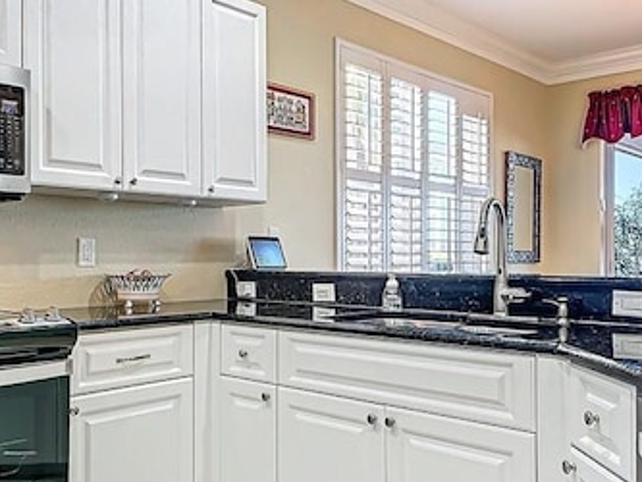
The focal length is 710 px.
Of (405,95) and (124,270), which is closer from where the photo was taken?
(124,270)

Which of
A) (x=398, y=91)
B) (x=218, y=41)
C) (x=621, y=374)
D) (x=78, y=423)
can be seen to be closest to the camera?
(x=621, y=374)

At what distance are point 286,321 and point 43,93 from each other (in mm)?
1127

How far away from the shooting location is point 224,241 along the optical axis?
3.39m

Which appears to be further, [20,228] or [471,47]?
[471,47]

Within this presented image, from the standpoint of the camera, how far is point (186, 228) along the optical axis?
321 centimetres

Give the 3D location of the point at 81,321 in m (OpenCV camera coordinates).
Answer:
(-0.80, 0.27, 2.33)

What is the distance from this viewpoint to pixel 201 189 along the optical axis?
287 cm

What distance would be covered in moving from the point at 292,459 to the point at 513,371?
0.90 metres

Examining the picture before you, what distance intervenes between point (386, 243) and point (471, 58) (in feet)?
5.77

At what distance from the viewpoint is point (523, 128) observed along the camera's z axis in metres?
5.84

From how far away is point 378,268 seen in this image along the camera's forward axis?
4.20 m

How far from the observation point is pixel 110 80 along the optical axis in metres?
2.57

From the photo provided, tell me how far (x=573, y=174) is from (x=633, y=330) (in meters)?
4.21

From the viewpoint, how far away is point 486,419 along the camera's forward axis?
1891 mm

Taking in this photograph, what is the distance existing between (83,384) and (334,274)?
1.10m

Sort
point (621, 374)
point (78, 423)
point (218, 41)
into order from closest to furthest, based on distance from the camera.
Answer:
point (621, 374)
point (78, 423)
point (218, 41)

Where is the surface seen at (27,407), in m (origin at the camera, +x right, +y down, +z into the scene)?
(-0.86, 0.49, 2.05)

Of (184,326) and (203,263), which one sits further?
(203,263)

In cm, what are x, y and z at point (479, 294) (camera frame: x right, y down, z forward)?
(58, 19, 260)

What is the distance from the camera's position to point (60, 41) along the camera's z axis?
2419 mm

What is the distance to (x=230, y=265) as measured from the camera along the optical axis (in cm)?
341

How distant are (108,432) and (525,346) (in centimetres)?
139
